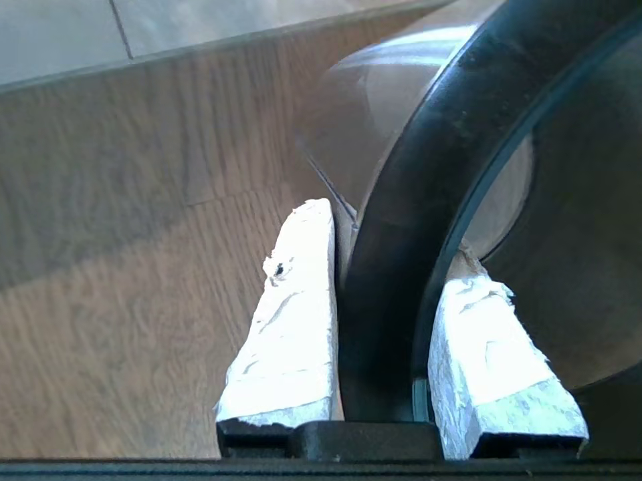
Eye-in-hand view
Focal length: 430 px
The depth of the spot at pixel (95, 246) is 16.4 inches.
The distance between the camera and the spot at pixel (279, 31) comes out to 15.9 inches.
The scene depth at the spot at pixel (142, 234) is 16.7 inches.
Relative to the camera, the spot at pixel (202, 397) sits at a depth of 19.2 inches.
